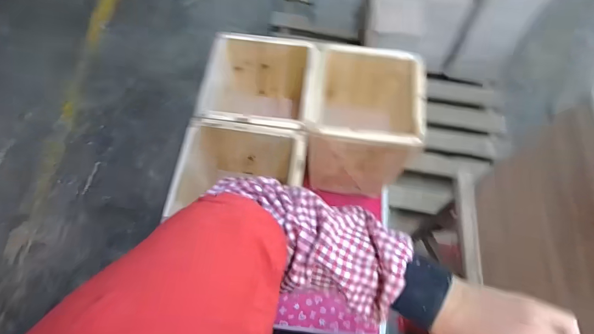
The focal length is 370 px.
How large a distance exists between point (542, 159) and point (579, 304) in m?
0.227

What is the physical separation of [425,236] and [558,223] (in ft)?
2.015

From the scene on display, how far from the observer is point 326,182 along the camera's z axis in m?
1.013

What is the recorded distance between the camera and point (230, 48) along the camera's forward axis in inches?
34.68

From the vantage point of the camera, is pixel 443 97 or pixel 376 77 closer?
pixel 376 77

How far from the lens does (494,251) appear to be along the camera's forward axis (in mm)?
717

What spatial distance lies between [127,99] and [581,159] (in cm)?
174.1

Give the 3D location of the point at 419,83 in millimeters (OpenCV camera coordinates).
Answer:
(274, -188, 825)

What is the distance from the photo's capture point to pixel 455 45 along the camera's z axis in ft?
5.327

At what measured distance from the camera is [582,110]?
0.527m

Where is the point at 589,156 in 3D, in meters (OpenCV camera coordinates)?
(0.401, -0.014, 0.504)

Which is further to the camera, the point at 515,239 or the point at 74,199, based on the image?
the point at 74,199

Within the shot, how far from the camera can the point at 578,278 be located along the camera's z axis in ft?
1.639

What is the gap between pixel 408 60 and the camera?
2.833ft

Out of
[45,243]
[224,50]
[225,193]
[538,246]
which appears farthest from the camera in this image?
[45,243]

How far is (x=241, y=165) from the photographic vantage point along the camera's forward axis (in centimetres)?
90.5

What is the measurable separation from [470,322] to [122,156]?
65.89 inches

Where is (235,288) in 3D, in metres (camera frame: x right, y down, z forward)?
(-0.043, 0.084, 0.256)

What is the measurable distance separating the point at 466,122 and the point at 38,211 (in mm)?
1911

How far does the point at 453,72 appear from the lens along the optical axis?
1.713m

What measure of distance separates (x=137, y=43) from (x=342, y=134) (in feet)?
4.533

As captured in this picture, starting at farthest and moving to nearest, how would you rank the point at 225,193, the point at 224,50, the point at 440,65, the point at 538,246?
the point at 440,65, the point at 224,50, the point at 538,246, the point at 225,193

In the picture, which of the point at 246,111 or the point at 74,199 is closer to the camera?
the point at 246,111
